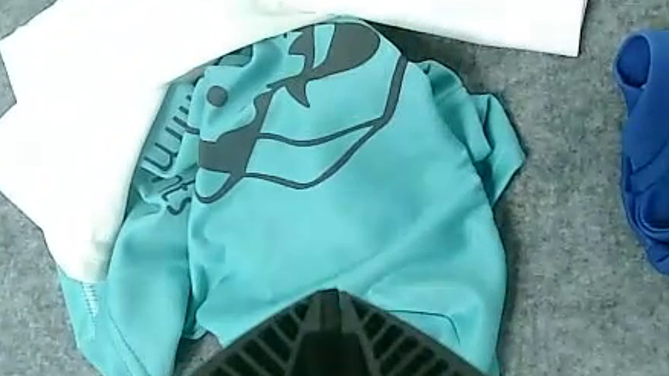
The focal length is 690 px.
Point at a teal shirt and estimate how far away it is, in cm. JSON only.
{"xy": [319, 161], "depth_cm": 28.8}
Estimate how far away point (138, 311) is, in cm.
31.5
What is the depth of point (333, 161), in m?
0.29
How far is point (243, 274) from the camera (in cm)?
31.4
